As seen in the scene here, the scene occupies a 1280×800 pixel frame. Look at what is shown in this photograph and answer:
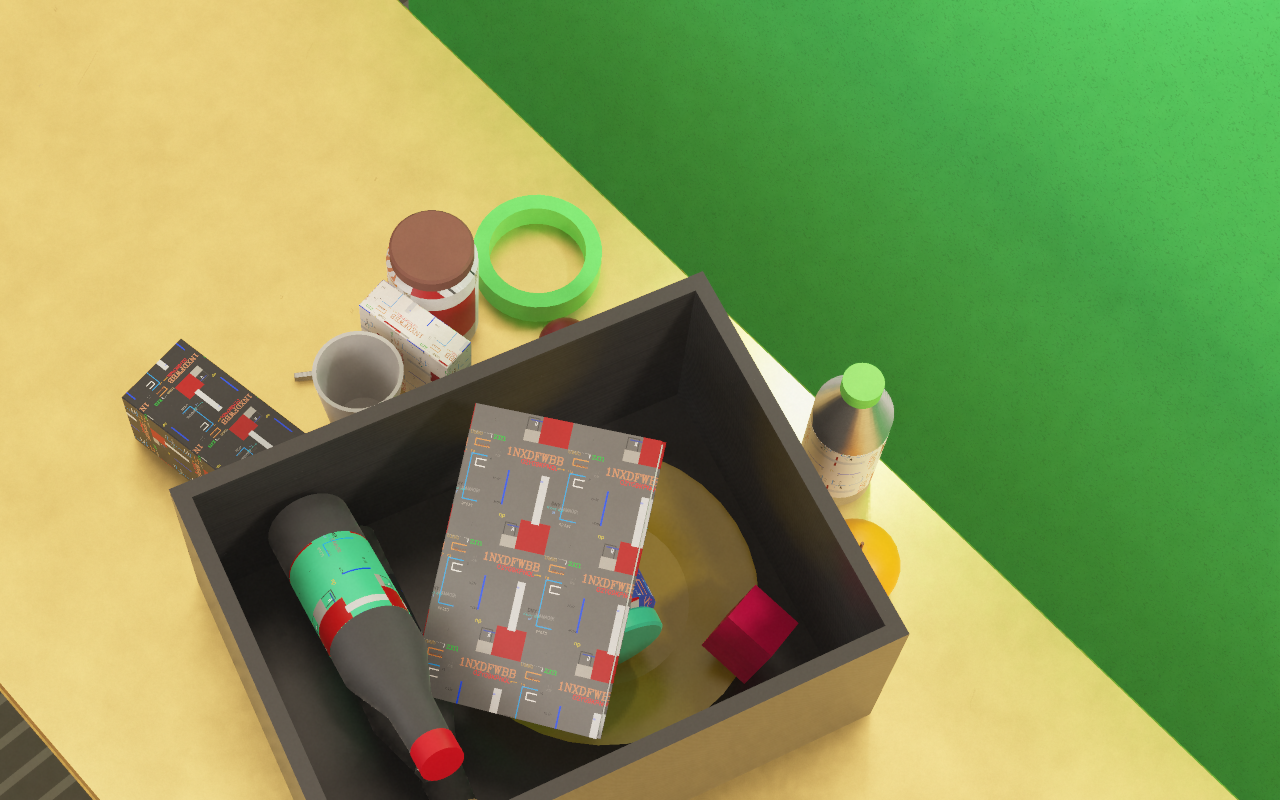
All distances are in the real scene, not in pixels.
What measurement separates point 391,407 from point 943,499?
950 millimetres

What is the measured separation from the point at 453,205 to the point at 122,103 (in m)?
0.284

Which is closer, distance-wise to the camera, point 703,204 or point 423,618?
point 423,618

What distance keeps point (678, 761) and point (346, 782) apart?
10.01 inches

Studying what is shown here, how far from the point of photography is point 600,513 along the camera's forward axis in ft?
4.889

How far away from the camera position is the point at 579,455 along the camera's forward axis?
1500 mm

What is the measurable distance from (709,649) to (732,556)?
3.36 inches

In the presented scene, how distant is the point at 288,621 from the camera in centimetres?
163.9

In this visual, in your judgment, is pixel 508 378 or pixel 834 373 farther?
pixel 834 373

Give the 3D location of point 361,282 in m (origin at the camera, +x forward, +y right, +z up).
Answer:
(1.768, -0.218, 0.092)

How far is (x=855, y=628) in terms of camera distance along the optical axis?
155.1 centimetres

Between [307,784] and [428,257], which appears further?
[428,257]

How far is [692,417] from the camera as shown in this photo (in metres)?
1.725

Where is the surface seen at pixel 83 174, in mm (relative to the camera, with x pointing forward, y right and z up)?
(1795, -443, 179)

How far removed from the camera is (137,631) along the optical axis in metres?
1.632

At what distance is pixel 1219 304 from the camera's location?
1.749m

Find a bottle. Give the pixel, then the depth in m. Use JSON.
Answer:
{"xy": [364, 624], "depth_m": 1.478}

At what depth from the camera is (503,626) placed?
150.1 centimetres
